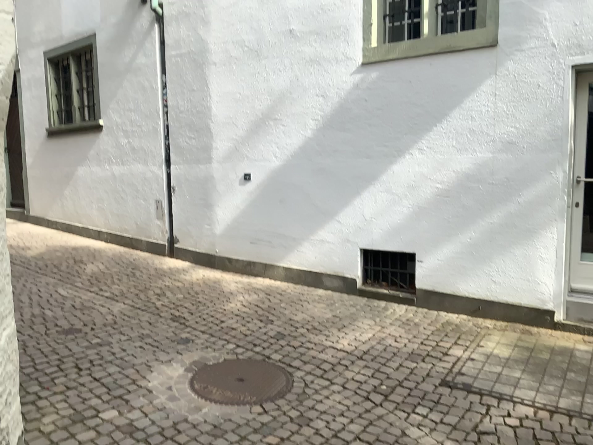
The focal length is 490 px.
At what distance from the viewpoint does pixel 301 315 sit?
495 cm

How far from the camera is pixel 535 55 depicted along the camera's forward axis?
4.02 m

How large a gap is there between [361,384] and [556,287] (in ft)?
6.18

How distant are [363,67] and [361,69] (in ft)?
0.11

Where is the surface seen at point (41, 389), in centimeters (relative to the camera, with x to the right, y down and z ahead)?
(-166, 111, 329)

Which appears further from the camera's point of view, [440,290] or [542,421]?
[440,290]

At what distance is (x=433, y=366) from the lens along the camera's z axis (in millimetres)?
3736

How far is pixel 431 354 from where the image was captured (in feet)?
12.9

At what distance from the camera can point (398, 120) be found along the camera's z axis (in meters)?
4.77

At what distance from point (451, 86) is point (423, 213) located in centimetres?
118

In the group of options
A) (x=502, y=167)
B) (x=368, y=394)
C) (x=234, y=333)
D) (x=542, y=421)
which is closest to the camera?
(x=542, y=421)

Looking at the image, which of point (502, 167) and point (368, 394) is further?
point (502, 167)

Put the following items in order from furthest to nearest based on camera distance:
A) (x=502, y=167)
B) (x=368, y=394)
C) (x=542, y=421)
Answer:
(x=502, y=167)
(x=368, y=394)
(x=542, y=421)

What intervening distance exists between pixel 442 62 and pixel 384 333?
2498mm

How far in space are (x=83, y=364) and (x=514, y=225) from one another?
3.67m

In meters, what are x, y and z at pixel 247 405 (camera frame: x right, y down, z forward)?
(-0.29, 1.20, 3.25)

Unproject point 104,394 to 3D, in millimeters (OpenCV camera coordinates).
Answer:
(-1244, 1137, 3279)

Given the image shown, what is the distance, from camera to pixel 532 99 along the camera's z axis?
4062mm

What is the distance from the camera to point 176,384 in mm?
3492

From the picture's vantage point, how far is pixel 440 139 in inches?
179

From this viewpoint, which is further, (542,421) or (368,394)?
(368,394)

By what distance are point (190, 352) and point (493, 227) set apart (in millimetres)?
2820

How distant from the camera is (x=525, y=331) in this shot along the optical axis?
13.7ft
